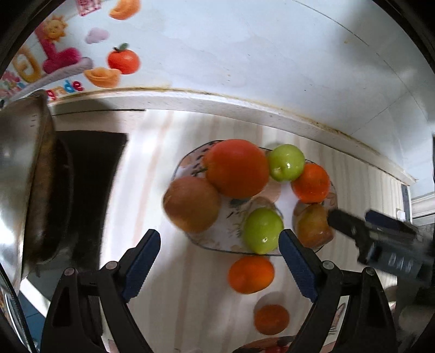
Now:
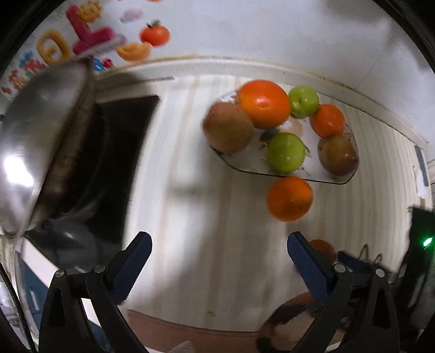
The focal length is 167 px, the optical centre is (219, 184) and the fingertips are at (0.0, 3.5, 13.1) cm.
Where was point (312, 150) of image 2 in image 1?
[286, 215]
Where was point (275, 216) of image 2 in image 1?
[234, 291]
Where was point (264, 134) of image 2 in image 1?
[234, 200]
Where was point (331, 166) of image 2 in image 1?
[302, 240]
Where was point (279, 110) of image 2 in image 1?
[254, 181]
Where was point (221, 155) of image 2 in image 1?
[184, 231]
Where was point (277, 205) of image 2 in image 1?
[238, 280]
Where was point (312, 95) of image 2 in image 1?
[297, 159]
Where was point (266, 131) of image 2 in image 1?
[236, 198]
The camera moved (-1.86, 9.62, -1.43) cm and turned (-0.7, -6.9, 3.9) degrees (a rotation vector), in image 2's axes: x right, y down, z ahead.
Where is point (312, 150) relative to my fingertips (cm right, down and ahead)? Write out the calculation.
In image 1: (286, 215)
Lens distortion: too large to triangulate
Estimated depth: about 24.6 cm
Right of the camera: about 15.7 cm
Down from the camera: about -5.8 cm
Offset = (right, down, depth) - fingertips = (15.7, -5.8, 24.6) - (0.0, 3.5, 13.1) = (15.7, -9.3, 11.5) cm
Is that point where the fingertips would close? no
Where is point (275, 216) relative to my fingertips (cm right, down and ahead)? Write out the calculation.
In image 1: (234, 291)
Lens distortion: too large to triangulate
Estimated depth: about 19.7 cm
Right of the camera: about 7.0 cm
Down from the camera: about 4.0 cm
Offset = (right, down, depth) - fingertips = (7.0, 4.0, 19.7) - (0.0, 3.5, 13.1) = (7.0, 0.5, 6.6) cm
Is that point where the fingertips would close? no
